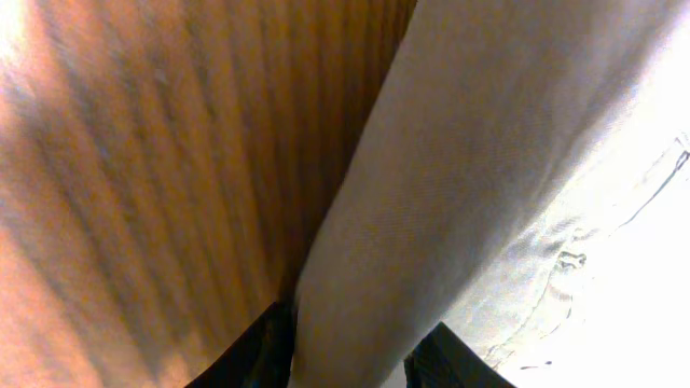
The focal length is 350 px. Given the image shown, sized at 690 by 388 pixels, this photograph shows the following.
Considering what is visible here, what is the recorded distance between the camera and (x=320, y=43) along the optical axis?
2.80 inches

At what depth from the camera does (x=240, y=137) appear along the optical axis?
7.0cm

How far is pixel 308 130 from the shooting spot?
0.08 metres

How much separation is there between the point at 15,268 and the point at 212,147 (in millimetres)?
37

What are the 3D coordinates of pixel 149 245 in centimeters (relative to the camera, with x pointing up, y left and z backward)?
(-1.0, 3.9, -6.9)

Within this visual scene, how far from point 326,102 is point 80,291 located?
6.1 cm

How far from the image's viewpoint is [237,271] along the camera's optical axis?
0.09 meters

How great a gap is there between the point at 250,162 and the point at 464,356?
2.21 inches

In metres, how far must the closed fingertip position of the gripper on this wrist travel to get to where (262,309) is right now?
0.02

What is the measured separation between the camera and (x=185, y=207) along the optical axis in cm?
7.0

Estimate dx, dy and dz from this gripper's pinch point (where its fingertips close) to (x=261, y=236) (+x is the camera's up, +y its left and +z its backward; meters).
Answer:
(0.024, 0.020, 0.011)

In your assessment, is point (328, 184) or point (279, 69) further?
point (328, 184)

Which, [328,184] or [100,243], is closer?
[100,243]

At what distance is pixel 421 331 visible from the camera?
7.6 centimetres

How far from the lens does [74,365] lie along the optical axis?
0.07 m

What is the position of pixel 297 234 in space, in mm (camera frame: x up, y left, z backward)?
(-10, 13, -91)

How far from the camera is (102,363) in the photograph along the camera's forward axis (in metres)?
0.07

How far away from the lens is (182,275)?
3.01 inches

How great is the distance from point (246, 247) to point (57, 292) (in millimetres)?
36

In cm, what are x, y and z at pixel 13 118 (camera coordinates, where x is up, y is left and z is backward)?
(1.1, 4.7, -4.9)

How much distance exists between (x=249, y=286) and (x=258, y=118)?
44 millimetres
